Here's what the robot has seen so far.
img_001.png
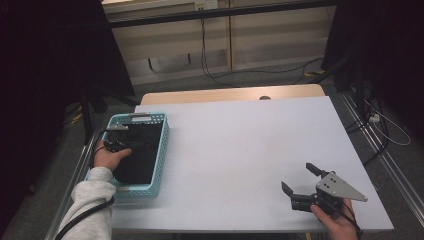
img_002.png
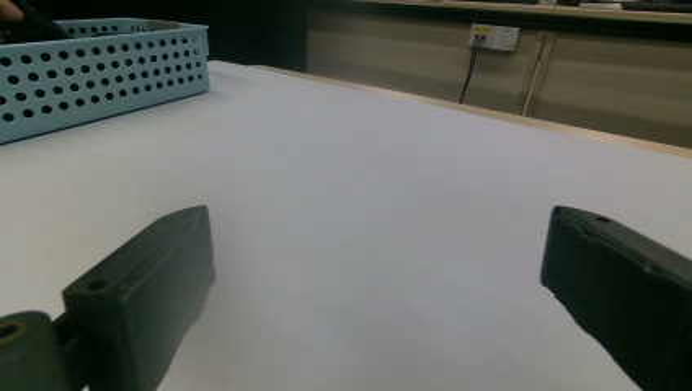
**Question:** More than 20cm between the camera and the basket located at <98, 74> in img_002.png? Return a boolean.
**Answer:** True

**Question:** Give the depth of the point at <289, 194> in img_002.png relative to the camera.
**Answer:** 27.1cm.

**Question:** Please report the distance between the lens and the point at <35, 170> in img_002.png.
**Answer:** 29.2cm.

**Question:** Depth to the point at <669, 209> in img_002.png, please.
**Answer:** 26.4cm.

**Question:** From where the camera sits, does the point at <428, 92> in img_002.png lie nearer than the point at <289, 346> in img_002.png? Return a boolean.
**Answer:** False

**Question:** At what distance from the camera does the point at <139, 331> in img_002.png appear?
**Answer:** 6.0cm.

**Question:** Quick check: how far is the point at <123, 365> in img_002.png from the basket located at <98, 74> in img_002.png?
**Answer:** 41.2cm.

